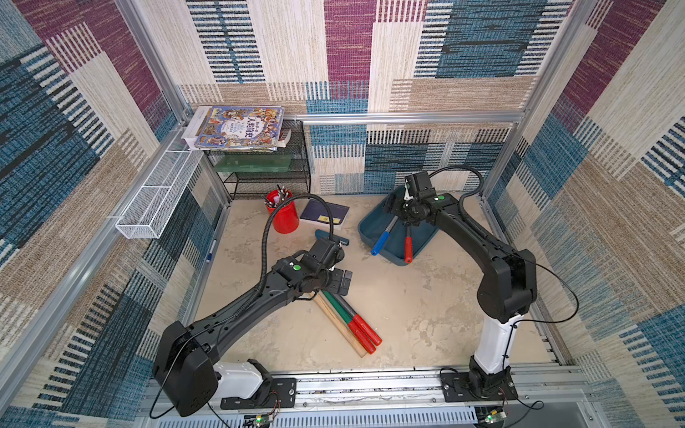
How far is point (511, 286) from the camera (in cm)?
50.7
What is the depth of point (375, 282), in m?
0.934
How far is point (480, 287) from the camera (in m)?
0.550
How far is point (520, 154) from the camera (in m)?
1.027
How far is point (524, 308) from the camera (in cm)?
53.9
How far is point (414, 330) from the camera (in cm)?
86.0
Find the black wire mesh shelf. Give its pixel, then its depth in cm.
(298, 174), 117.0 cm
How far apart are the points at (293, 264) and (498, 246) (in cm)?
41.9
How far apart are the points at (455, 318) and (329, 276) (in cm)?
47.2
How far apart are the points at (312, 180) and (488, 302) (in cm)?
86.5
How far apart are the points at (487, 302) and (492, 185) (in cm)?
83.1
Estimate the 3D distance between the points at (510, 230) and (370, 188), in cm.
60.9
